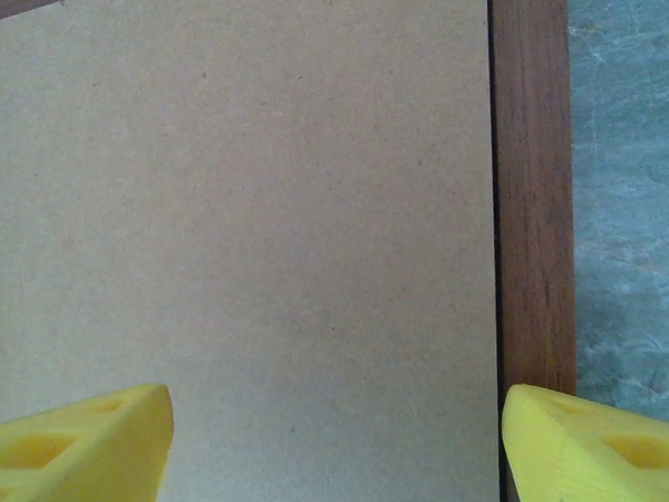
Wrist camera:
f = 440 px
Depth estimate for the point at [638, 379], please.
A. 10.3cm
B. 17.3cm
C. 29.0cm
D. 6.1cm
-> A
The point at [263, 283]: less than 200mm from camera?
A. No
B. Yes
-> B
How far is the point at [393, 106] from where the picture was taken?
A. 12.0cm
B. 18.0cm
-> A
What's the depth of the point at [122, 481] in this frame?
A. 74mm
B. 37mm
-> A
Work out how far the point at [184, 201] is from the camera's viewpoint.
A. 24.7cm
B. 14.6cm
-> B
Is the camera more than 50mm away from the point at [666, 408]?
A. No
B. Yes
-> B
